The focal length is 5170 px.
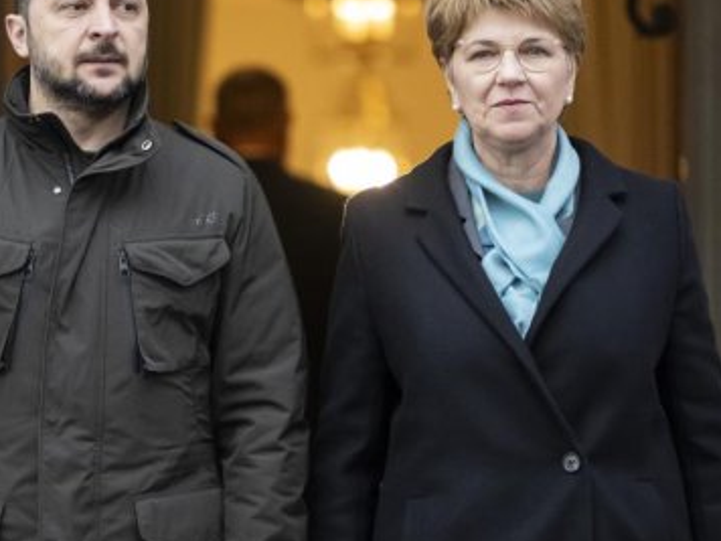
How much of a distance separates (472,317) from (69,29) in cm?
79

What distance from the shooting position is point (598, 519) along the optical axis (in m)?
7.91

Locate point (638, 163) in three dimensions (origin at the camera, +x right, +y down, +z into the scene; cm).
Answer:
(78, -30, 1456)

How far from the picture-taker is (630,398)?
8000mm

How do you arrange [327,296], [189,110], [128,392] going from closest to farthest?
[128,392], [327,296], [189,110]

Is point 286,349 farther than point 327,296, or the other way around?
point 327,296

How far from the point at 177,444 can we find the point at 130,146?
488 millimetres

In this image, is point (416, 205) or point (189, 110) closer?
point (416, 205)

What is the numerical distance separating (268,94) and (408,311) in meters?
6.17

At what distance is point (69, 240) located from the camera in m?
8.12

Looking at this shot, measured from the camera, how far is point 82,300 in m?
8.08

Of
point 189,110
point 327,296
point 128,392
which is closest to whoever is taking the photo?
point 128,392

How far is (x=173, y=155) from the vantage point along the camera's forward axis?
8354 mm

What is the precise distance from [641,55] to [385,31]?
8.10 m

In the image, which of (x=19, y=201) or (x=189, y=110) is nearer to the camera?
(x=19, y=201)

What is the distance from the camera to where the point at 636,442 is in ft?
26.3

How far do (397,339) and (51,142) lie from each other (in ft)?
2.16

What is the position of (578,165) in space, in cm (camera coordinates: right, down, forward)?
(35, -17, 826)

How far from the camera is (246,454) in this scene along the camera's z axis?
8.10 m

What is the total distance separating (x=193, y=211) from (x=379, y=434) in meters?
0.47

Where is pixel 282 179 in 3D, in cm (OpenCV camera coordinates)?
(-21, -25, 1403)

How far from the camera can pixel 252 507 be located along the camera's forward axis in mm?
8046

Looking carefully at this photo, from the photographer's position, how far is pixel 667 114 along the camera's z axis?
48.2 ft
